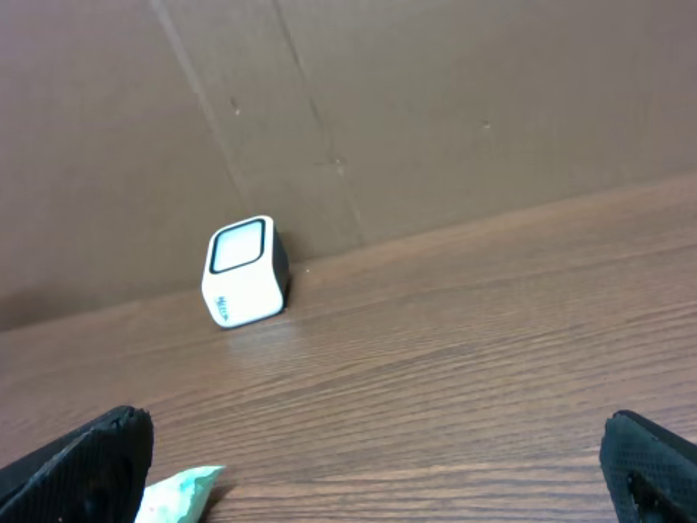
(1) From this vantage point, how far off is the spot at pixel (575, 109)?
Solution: ~0.519 meters
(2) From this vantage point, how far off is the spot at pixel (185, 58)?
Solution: ~0.589 meters
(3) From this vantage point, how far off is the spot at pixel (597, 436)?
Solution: ~0.277 meters
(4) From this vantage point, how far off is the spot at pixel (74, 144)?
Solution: ~0.684 meters
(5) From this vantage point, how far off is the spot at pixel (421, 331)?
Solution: ~0.436 meters
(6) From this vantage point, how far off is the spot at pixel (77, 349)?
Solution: ~0.689 meters
